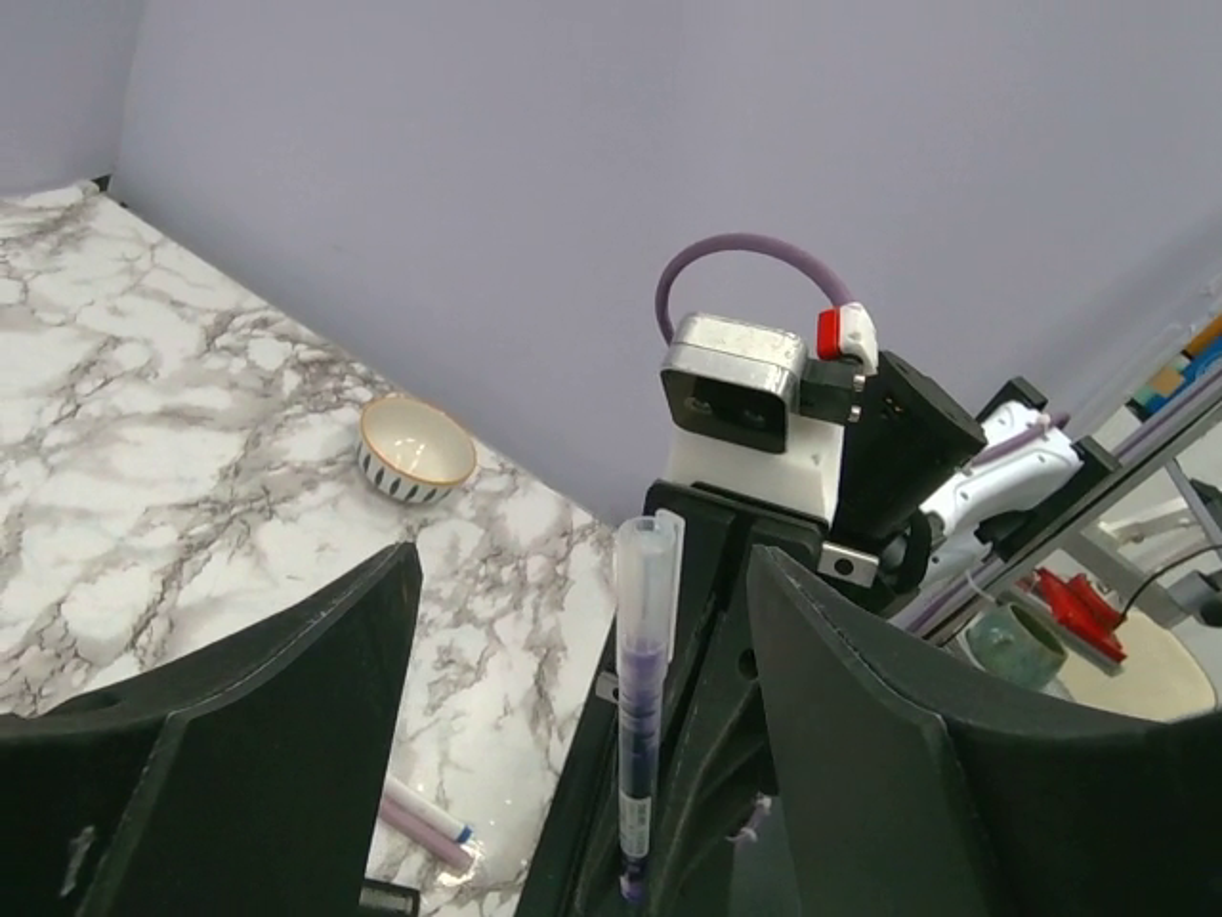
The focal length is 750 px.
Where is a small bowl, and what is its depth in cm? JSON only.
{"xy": [413, 449], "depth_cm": 72.4}
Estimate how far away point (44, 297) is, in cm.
64.3
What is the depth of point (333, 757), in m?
0.100
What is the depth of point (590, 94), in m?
0.698
